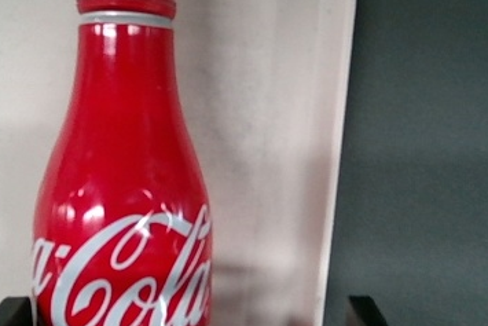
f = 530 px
- gripper-frame offset to the bottle: Left: 1.3 cm; up: 3.4 cm; back: 2.1 cm
